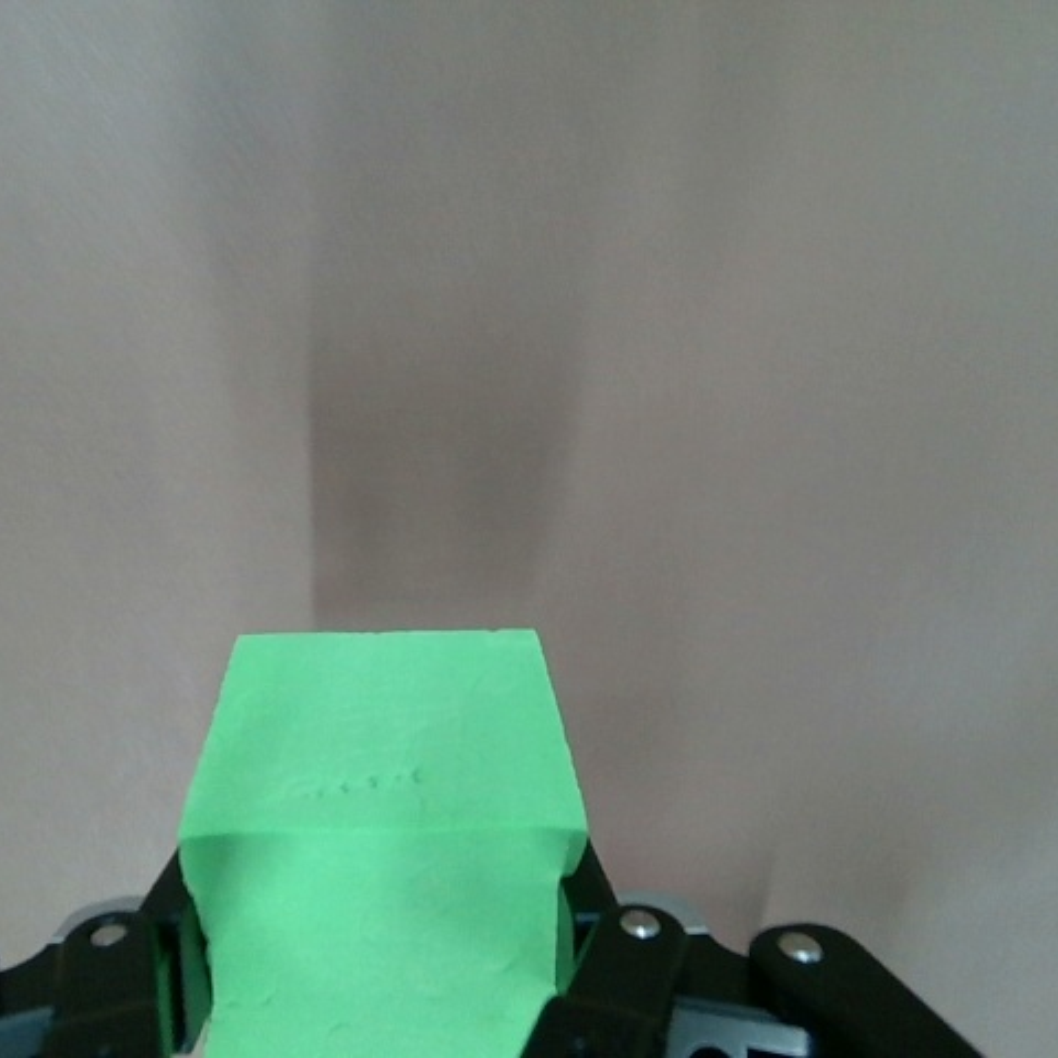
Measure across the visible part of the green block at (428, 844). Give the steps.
True size ≈ 5.7 cm
Endpoints: (181, 844), (583, 844)
Size in the image = 583 - 181 = 402 px
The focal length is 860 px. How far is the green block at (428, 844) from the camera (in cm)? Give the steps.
Distance = focal length × true size / size in the image = 860 × 5.7 / 402 = 12.2 cm
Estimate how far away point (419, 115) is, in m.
0.209
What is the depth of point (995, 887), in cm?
31.5
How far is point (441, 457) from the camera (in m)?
0.235
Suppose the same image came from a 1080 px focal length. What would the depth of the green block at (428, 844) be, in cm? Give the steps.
Distance = focal length × true size / size in the image = 1080 × 5.7 / 402 = 15.3 cm
